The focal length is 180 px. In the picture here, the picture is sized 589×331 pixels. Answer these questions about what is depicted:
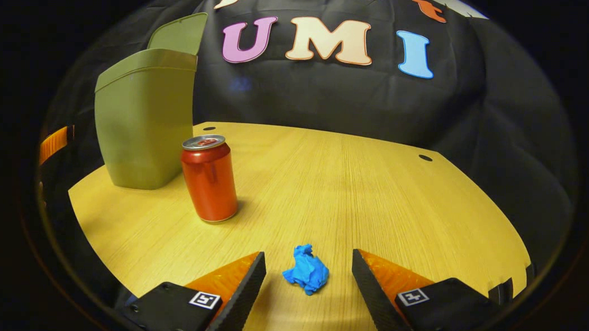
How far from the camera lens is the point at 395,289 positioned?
0.229ft

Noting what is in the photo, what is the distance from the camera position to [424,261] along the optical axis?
0.154m

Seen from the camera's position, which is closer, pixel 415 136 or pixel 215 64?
pixel 415 136

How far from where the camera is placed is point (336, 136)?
0.714 m

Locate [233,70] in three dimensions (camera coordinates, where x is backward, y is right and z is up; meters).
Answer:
(-0.780, -0.302, 0.546)

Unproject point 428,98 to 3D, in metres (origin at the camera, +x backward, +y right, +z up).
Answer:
(-0.598, 0.559, 0.356)

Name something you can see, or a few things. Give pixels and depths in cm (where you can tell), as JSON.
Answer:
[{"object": "table", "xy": [370, 194], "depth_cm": 30.9}, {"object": "bin", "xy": [142, 119]}, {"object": "blue crumpled paper", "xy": [306, 270], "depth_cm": 13.9}, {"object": "can", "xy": [209, 179], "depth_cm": 18.6}]

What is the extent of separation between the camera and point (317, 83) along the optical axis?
28.39 inches

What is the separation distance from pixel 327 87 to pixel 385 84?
244mm

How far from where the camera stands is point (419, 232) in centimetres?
20.6

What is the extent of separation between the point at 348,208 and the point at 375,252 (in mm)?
97

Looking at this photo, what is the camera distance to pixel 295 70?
71.7cm

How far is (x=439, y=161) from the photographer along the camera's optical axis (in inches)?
21.68

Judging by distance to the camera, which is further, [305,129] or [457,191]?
[305,129]

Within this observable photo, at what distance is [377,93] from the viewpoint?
2.188 ft

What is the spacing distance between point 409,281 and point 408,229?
170 mm

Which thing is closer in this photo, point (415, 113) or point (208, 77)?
point (415, 113)

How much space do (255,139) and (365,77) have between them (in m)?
0.526
